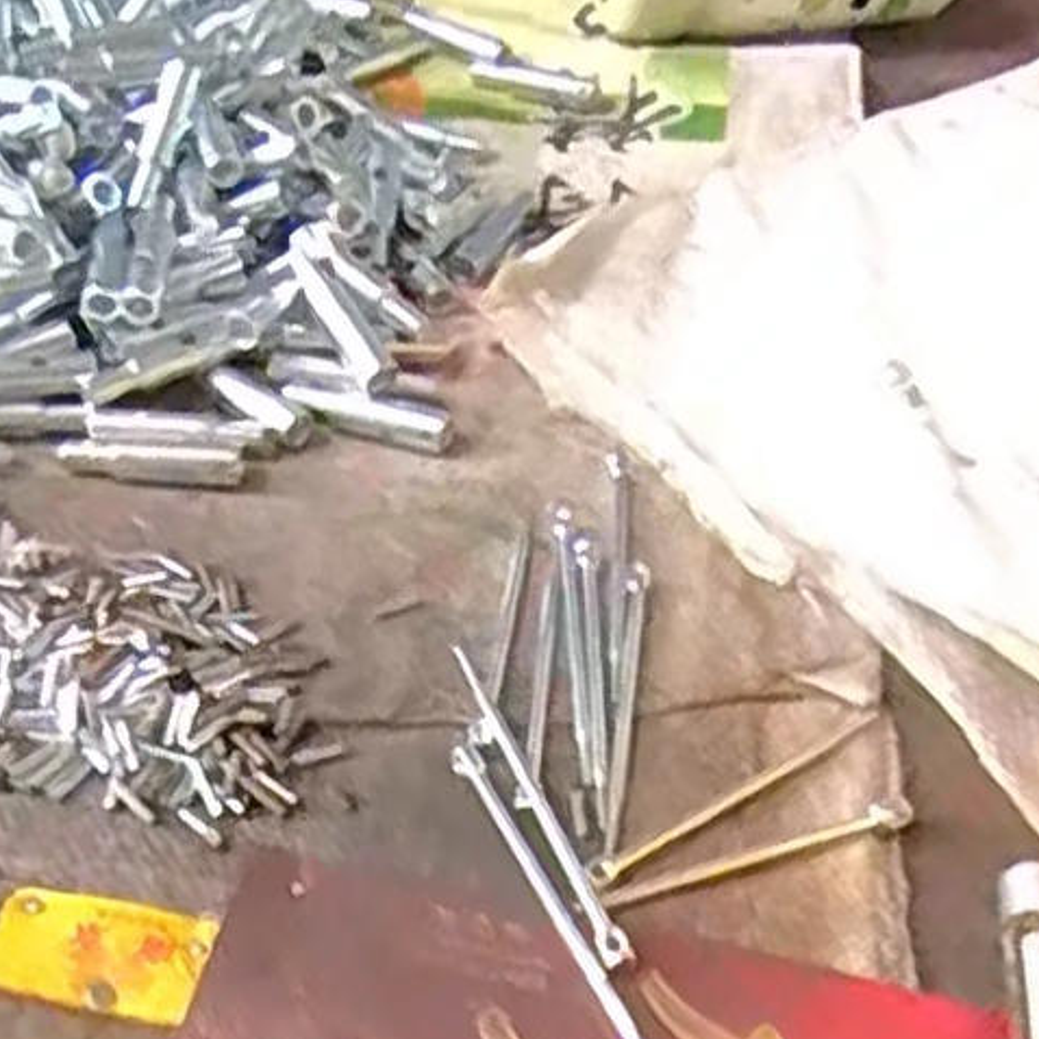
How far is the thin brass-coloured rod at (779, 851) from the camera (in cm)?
31.3
